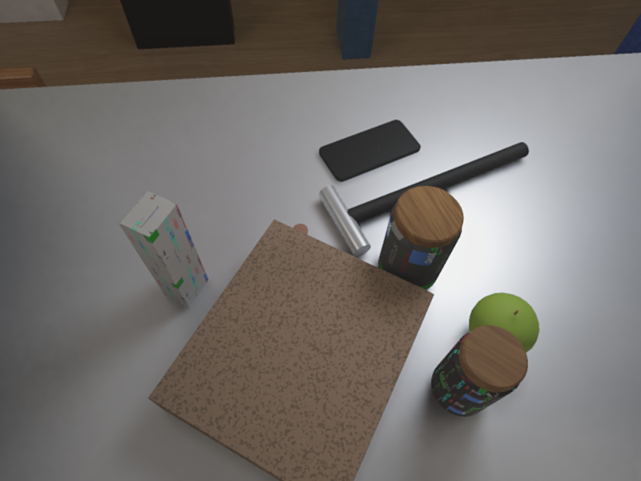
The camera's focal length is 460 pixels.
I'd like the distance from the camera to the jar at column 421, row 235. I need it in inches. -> 19.5 inches.
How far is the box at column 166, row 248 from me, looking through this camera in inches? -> 18.7 inches.
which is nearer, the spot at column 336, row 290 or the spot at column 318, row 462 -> The spot at column 318, row 462.
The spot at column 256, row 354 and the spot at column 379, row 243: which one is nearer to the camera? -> The spot at column 256, row 354.
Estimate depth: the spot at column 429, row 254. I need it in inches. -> 20.1 inches.
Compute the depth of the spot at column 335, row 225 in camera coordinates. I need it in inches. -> 25.9 inches.
